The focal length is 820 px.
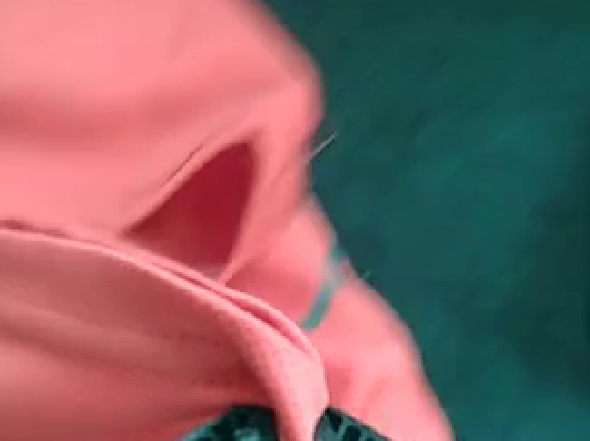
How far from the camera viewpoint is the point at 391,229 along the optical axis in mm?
265

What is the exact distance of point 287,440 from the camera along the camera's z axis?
0.12 meters

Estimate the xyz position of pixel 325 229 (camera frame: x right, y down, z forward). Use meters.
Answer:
(0.010, 0.003, 0.262)

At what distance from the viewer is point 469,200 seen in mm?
271

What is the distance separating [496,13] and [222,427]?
218mm

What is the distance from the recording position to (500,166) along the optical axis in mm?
277

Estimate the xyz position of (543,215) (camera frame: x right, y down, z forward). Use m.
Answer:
(0.083, -0.002, 0.273)

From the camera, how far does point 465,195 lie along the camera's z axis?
27.2 cm

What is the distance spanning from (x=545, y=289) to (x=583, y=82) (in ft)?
0.26

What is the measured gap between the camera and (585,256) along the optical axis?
27.0cm

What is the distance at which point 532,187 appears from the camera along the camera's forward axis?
0.904 ft

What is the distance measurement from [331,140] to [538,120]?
0.07 metres

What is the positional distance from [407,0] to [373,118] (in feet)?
0.15

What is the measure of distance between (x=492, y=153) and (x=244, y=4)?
97 millimetres

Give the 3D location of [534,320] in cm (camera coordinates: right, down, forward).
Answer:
(7.7, 3.2, 26.1)

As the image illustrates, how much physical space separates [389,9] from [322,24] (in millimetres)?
25

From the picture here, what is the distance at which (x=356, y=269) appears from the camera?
25.8cm

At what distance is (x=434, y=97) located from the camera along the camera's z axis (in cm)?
28.2
